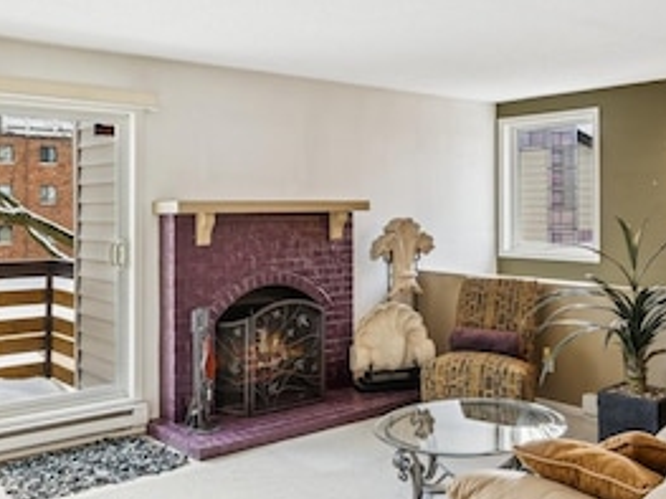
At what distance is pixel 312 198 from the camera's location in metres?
5.40

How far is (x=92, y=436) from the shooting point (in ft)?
14.3

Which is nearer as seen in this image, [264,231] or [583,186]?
[264,231]

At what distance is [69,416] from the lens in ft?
14.0

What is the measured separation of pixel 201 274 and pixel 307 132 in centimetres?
140

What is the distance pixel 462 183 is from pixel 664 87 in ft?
5.57

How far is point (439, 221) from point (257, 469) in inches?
120

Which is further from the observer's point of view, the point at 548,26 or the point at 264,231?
the point at 264,231

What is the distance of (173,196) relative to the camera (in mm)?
4693

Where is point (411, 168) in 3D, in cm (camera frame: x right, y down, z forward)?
(62, -67, 616)

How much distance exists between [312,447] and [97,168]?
216cm

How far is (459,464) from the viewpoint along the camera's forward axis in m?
3.95

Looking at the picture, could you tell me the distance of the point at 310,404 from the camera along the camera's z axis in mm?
5109

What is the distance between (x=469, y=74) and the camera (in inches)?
212

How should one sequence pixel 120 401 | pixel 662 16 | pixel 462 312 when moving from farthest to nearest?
pixel 462 312, pixel 120 401, pixel 662 16

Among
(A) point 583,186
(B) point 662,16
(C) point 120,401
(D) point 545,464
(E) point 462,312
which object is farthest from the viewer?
(A) point 583,186

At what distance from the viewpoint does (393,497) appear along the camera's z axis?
3.66 meters

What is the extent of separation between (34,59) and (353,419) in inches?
116

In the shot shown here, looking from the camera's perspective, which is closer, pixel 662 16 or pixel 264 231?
pixel 662 16

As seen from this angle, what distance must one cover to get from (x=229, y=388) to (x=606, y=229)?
3306 mm

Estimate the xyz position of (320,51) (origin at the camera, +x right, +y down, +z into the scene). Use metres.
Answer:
(-0.09, -1.20, 4.50)

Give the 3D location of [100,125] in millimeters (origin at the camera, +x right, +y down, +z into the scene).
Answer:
(-1475, -784, 4585)

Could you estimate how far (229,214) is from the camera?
4784 mm
